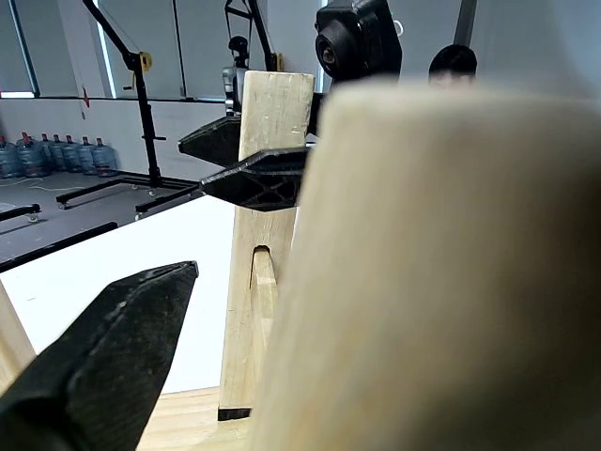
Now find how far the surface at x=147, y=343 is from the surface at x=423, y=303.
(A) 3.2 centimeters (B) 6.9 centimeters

(B) 6.9 centimeters

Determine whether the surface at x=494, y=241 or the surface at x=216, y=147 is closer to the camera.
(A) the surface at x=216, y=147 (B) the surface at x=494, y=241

(B) the surface at x=494, y=241

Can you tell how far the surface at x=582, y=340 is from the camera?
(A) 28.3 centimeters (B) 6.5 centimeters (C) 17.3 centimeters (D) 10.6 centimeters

(B) 6.5 centimeters

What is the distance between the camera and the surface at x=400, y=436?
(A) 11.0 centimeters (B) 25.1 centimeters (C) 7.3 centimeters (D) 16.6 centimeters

(C) 7.3 centimeters

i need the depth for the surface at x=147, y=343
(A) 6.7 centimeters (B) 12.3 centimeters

(A) 6.7 centimeters

